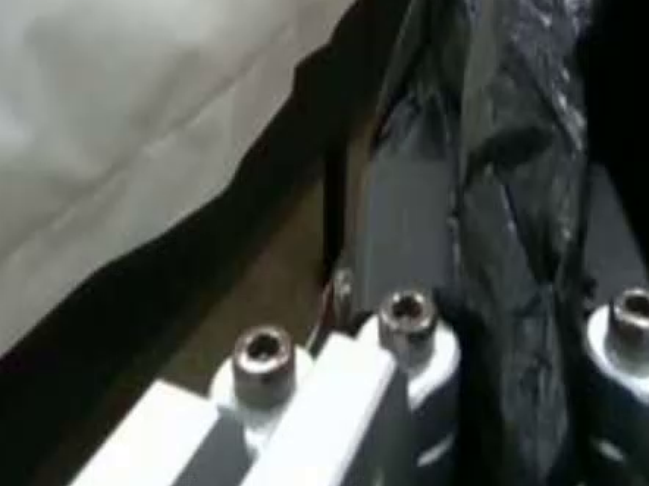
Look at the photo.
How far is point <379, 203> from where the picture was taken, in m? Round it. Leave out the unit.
0.11
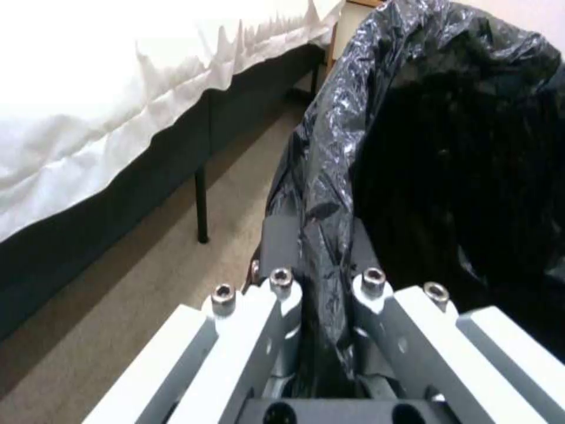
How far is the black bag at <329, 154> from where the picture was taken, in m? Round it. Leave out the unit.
0.11
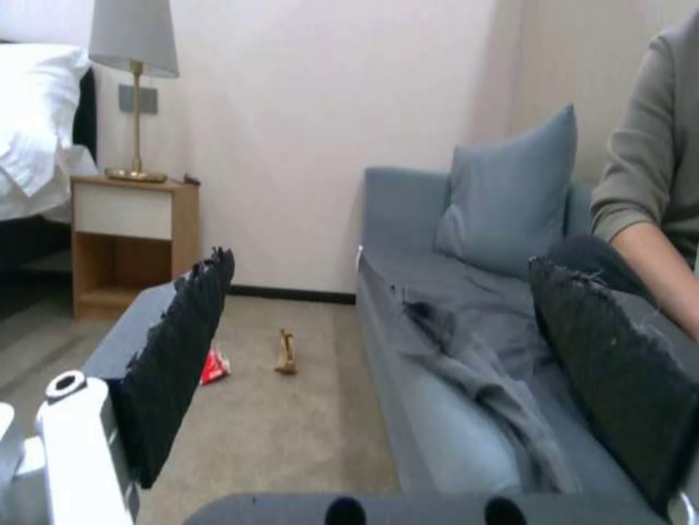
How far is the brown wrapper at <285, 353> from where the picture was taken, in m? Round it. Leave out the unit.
1.32
